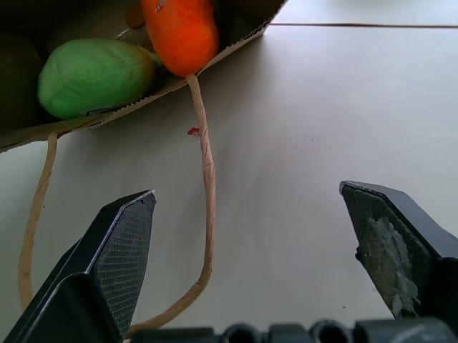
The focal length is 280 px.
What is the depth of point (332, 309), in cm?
11.9
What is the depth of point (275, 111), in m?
0.185
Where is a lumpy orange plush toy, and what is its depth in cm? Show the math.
Position in the image: (180, 25)
Edges: (151, 40), (216, 29)
Size in pixels = sqrt((216 - 151)^2 + (40 - 29)^2) = 66 px
True size ≈ 4.4 cm
Depth = focal length * true size / size in pixels = 280 * 4.4 / 66 = 18.7 cm
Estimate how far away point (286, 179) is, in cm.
15.9
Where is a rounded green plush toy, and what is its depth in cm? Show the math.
Position in the image: (88, 75)
Edges: (39, 86), (153, 62)
Size in pixels = sqrt((153 - 39)^2 + (86 - 62)^2) = 116 px
True size ≈ 8.1 cm
Depth = focal length * true size / size in pixels = 280 * 8.1 / 116 = 19.6 cm
